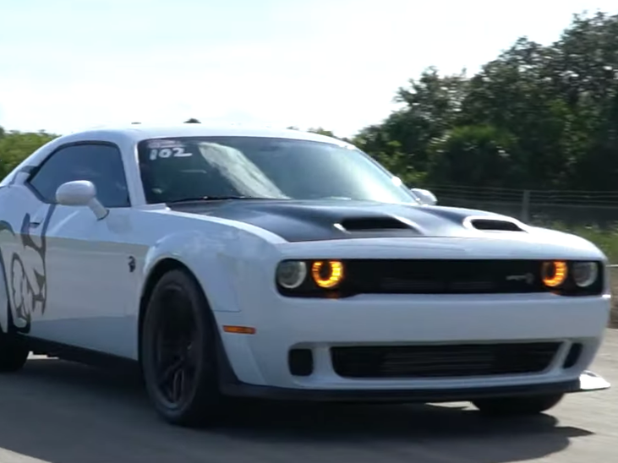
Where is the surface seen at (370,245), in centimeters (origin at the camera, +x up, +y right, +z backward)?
(-6, 26, -655)

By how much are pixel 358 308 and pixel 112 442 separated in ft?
4.35

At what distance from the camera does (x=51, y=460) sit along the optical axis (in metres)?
6.46

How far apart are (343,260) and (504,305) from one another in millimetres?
772

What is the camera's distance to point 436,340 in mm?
6593

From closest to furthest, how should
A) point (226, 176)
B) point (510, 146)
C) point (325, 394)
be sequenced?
point (325, 394), point (226, 176), point (510, 146)

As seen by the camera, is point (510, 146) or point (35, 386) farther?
point (510, 146)

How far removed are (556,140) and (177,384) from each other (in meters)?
43.0

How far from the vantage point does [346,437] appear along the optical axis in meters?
7.01

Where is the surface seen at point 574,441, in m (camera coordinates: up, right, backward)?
(-0.97, 1.22, -7.05)

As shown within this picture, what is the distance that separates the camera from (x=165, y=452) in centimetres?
658

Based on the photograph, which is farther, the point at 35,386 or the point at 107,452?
the point at 35,386

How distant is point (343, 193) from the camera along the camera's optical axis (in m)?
8.04

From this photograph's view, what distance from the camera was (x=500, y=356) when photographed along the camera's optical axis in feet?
22.5

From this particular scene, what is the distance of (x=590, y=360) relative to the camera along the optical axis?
284 inches

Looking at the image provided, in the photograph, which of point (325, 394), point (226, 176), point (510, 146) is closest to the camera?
point (325, 394)

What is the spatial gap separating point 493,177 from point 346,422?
38456 millimetres

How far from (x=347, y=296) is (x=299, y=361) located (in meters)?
0.35

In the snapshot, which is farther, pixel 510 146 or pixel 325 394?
pixel 510 146

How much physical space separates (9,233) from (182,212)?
2038 millimetres

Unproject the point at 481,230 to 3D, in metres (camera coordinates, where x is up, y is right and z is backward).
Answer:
(0.01, 0.80, -7.09)

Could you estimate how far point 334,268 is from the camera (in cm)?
651

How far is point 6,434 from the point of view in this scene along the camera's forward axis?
23.4 ft
